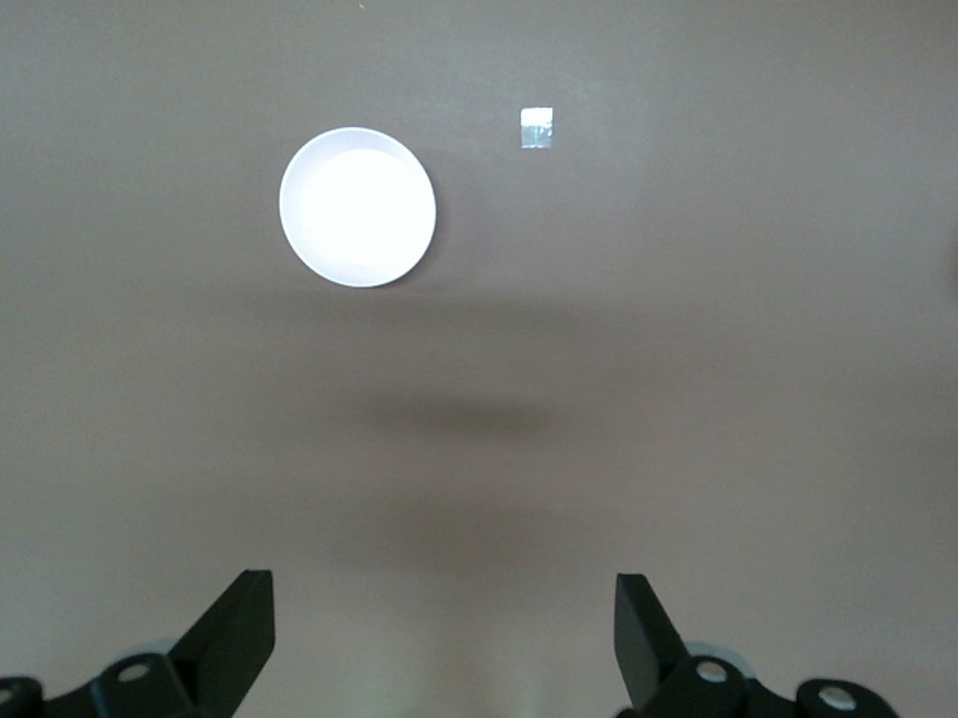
the white bowl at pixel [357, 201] forward separation from the gripper tips along the approach axis = 337 millimeters
horizontal and vertical fingertip correction for the white bowl = 96 millimeters to the left, then 171 millimeters up
